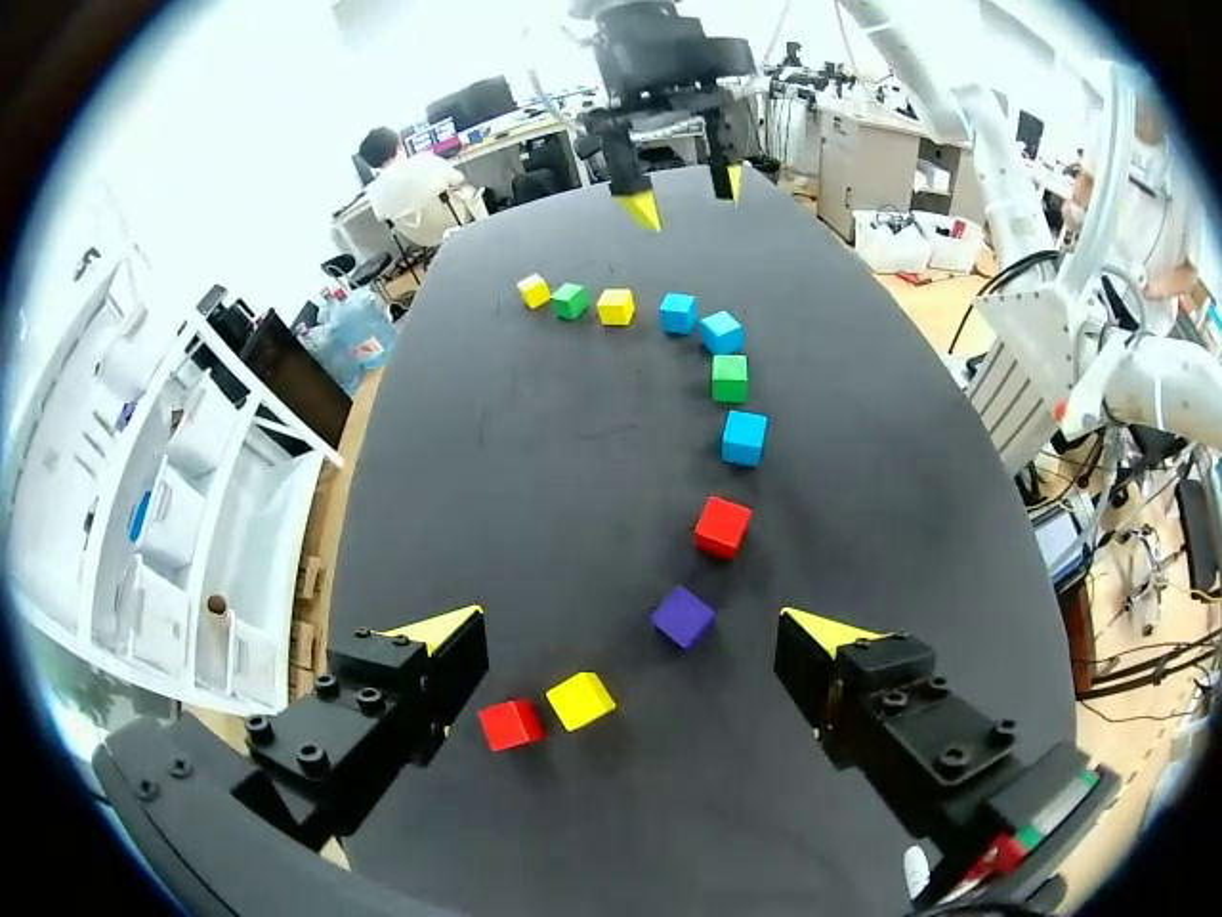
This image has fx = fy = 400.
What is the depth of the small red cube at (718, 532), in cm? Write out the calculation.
Physical size: about 3.6 cm
Opposite edges: (711, 552), (731, 502)
Size in the image = sqrt((731 - 711)^2 + (552 - 502)^2) = 54 px
Depth = focal length * physical size / size in the image = 400 * 3.6 / 54 = 26.7 cm
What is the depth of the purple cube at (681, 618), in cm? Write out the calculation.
Physical size: about 3.0 cm
Opposite edges: (667, 636), (698, 599)
Size in the image = sqrt((698 - 667)^2 + (636 - 599)^2) = 48 px
Depth = focal length * physical size / size in the image = 400 * 3.0 / 48 = 25.0 cm
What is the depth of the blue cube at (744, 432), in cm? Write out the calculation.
Physical size: about 4.2 cm
Opposite edges: (738, 465), (749, 412)
Size in the image = sqrt((749 - 738)^2 + (465 - 412)^2) = 54 px
Depth = focal length * physical size / size in the image = 400 * 4.2 / 54 = 31.1 cm
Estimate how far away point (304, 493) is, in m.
1.237
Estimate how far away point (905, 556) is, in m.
0.248
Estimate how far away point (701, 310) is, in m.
0.423
